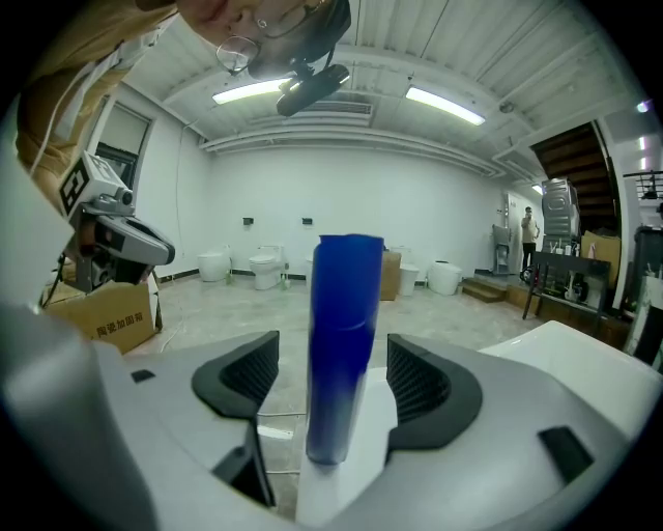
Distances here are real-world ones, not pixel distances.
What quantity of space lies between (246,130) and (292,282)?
9.396 feet

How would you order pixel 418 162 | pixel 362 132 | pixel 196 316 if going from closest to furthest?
1. pixel 196 316
2. pixel 362 132
3. pixel 418 162

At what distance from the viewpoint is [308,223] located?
263.4cm

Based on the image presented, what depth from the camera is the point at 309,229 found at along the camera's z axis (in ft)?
8.731

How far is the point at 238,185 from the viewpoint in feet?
8.534

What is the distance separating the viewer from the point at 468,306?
169.0 centimetres

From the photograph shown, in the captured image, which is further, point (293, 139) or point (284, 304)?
point (293, 139)

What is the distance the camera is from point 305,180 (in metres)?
2.545

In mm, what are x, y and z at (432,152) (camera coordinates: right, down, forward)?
(1833, -1952, 2210)

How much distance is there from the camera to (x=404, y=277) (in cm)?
211.0

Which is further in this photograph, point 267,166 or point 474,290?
point 267,166

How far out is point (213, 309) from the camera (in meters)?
1.392

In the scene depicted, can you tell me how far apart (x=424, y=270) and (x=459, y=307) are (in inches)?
40.76

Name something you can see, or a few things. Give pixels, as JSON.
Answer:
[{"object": "bottle", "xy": [340, 341]}]

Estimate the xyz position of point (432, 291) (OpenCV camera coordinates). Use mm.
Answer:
(1694, 515, 2330)

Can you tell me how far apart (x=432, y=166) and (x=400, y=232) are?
1.451 meters

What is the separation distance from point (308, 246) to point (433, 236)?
7.414 ft

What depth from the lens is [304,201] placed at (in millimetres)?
2598
